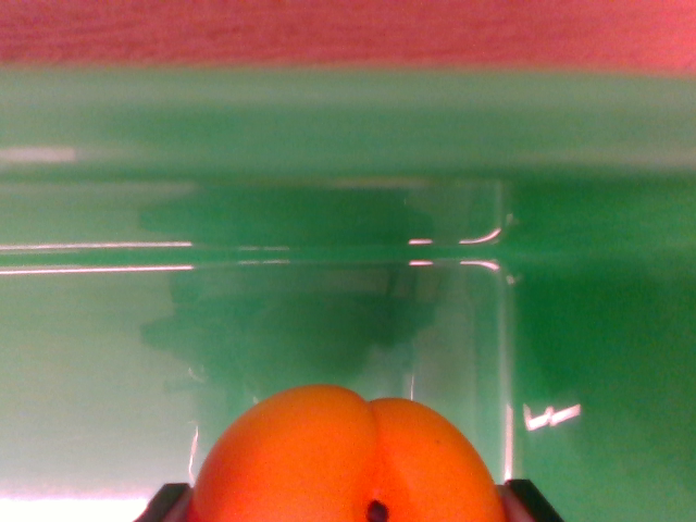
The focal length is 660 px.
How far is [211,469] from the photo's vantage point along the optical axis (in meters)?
0.127

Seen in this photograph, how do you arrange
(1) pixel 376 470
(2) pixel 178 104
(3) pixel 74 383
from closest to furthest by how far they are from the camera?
(2) pixel 178 104, (1) pixel 376 470, (3) pixel 74 383

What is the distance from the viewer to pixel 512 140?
0.076 meters

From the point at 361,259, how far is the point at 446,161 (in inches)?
5.11

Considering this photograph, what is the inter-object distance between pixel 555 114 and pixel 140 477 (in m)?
0.176

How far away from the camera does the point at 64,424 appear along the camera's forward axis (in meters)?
0.201

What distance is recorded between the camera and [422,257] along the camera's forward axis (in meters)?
0.206

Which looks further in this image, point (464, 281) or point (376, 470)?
point (464, 281)

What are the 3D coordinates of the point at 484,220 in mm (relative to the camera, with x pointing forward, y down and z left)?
(205, -15, -41)

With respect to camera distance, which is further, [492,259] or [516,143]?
[492,259]

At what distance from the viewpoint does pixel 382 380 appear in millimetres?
210

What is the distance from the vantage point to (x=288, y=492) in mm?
116

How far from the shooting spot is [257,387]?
20.6 centimetres

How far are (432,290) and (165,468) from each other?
3.89 inches

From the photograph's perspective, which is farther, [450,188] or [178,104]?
[450,188]

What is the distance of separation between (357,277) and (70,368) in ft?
0.294

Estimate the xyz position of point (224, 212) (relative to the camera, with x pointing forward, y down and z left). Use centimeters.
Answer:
(19.8, -1.7, 3.8)

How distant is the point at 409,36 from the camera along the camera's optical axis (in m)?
0.201

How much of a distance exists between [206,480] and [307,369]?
0.267ft

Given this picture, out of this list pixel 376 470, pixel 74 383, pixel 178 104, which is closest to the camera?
pixel 178 104

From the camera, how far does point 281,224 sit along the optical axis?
200 millimetres

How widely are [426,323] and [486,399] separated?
3.2cm

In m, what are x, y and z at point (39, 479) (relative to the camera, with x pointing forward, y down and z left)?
(0.202, 0.064, 0.094)
